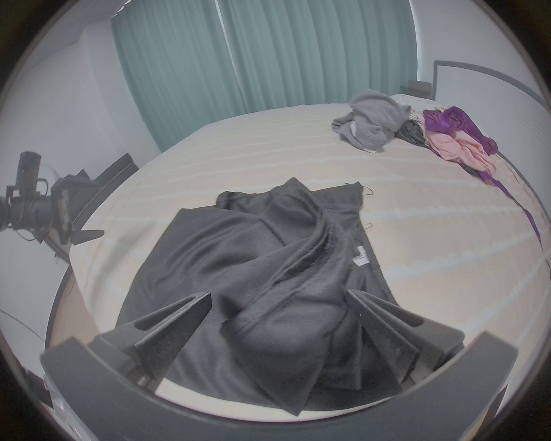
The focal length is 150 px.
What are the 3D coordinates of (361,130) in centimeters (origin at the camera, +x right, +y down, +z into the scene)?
(18.3, -19.3, 26.1)

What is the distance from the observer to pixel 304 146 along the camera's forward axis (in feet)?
1.10

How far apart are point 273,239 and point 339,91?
1.57 m

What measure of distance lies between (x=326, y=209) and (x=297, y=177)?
0.338 ft

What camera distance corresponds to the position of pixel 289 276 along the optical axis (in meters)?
0.12

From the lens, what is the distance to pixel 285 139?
0.40 metres

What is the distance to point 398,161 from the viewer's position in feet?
0.78

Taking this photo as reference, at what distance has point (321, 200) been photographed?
181 mm

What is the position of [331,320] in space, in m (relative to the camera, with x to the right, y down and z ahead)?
(0.040, 0.071, 0.089)

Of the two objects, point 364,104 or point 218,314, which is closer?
point 218,314

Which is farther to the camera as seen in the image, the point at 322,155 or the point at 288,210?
the point at 322,155

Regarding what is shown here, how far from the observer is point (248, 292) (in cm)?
11.1

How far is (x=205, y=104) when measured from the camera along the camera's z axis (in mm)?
1280

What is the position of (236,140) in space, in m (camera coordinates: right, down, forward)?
(-0.140, -0.286, 0.487)

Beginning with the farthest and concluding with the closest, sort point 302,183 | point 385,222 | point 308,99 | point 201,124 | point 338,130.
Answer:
point 201,124 → point 308,99 → point 338,130 → point 302,183 → point 385,222

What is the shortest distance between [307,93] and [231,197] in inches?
57.70

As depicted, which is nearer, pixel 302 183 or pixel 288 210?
pixel 288 210

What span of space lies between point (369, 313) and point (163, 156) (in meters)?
1.02

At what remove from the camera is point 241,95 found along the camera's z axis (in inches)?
46.68

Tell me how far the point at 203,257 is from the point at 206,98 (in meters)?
1.85

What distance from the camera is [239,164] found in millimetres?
332

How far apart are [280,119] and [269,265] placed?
0.75 m

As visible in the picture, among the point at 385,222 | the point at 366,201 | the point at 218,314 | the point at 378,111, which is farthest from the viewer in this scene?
the point at 378,111
